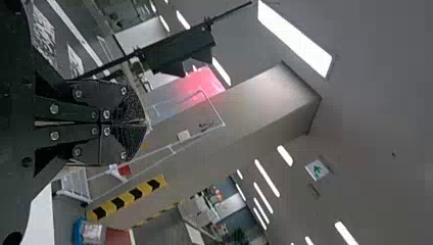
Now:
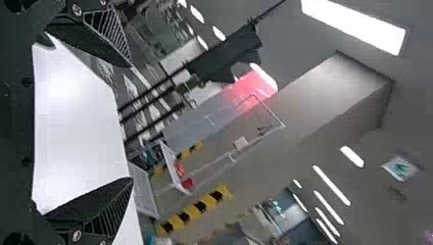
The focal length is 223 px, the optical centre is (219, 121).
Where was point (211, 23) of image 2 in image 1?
[175, 7]
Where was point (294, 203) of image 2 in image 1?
[236, 192]
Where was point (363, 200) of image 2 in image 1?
[288, 194]
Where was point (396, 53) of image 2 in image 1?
[324, 75]
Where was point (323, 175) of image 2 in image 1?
[261, 168]
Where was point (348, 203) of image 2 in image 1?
[278, 195]
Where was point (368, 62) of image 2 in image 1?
[304, 77]
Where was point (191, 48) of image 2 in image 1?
[151, 28]
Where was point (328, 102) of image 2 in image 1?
[266, 108]
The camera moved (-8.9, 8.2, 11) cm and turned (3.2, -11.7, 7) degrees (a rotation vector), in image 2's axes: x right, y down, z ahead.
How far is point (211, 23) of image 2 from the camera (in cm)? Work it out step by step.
In image 1: (175, 7)
Lens distortion: small
Corrected for the turn = (175, 7) rotated by (-3.2, 11.7, -7) degrees = (209, 28)
Parallax in y = 28 - 23 = 5 px, too small to triangulate
Estimated depth ≈ 727.8 cm
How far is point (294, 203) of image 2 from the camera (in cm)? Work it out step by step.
In image 1: (236, 192)
Lens distortion: small
Corrected for the turn = (236, 192) rotated by (-3.2, 11.7, -7) degrees = (294, 204)
Parallax in y = 204 - 203 = 1 px, too small to triangulate
Estimated depth ≈ 1261.2 cm
